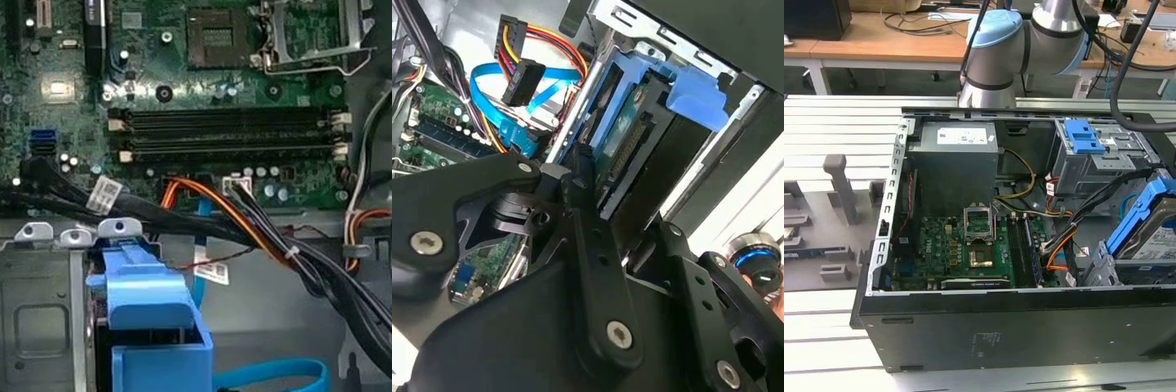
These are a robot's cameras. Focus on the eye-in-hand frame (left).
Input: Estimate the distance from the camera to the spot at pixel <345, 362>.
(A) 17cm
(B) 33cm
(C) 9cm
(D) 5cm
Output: B
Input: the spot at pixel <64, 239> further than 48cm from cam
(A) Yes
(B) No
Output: B
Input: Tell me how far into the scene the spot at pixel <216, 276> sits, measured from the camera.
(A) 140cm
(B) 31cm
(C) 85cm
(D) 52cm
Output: B
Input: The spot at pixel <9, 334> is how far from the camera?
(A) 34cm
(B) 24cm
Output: A
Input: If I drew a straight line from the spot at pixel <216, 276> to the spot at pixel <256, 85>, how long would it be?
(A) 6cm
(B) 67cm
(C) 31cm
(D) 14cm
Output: D
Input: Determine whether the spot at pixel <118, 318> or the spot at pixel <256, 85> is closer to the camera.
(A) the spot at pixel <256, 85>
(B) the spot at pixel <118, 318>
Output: B
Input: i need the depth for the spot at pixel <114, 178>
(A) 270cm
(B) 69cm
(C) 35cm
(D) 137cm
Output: C
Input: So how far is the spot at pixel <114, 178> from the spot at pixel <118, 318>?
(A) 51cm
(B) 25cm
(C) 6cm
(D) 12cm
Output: B
